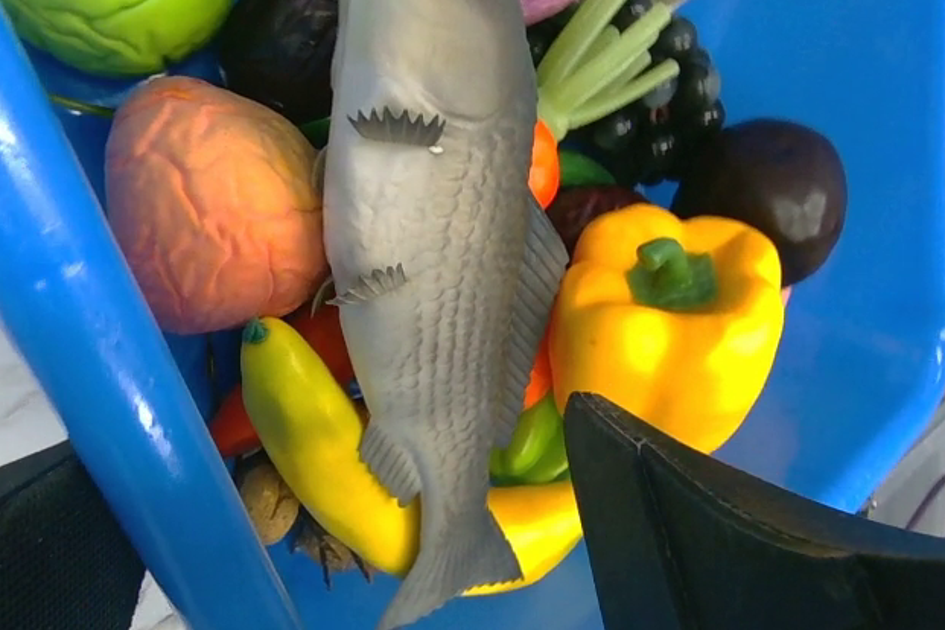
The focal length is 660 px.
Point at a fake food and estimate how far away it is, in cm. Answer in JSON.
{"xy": [670, 305], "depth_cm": 19.8}
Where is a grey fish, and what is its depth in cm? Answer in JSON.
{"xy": [445, 248], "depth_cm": 15.3}
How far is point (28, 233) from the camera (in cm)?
8.2
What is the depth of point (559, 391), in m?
0.211
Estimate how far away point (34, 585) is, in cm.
8.7
